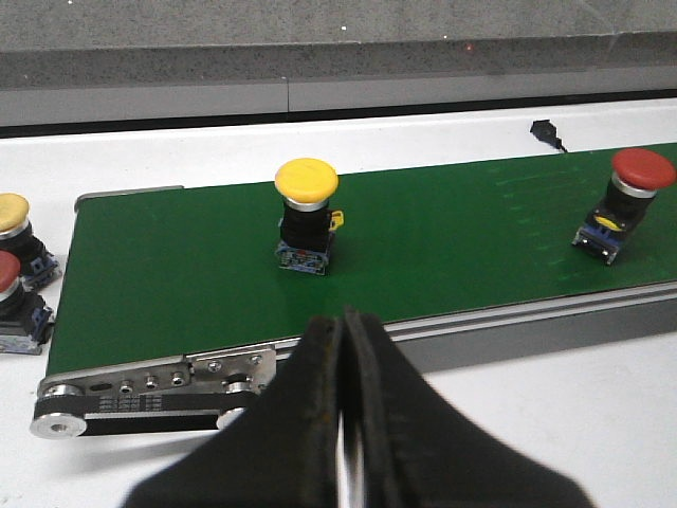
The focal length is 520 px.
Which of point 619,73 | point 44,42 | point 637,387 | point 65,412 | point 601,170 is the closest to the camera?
point 65,412

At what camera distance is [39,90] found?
0.526 m

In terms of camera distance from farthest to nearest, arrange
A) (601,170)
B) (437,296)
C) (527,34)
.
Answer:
(527,34) > (601,170) > (437,296)

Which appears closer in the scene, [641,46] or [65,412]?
[65,412]

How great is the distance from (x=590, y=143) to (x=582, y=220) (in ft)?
0.764

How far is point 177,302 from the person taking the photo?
337mm

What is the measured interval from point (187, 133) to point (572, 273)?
0.411 m

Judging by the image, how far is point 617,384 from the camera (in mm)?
396

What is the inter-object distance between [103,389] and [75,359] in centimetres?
2.4

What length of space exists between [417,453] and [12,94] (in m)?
0.593

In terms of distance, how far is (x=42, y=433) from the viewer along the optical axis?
0.285 m

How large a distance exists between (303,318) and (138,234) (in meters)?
0.139

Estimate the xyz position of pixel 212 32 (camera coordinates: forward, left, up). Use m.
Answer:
(0.543, 0.132, 0.207)

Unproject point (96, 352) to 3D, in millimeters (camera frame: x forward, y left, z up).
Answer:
(307, 142, -70)

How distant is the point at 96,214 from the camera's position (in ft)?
1.270

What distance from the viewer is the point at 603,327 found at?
396mm

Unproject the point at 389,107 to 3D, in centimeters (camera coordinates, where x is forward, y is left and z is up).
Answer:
(62.4, -6.0, 15.0)

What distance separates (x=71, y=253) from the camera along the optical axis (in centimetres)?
36.0

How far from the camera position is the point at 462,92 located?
625 mm

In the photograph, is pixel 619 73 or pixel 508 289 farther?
pixel 619 73

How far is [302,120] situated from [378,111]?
0.092m

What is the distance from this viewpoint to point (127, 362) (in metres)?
0.304

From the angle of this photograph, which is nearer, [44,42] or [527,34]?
[44,42]
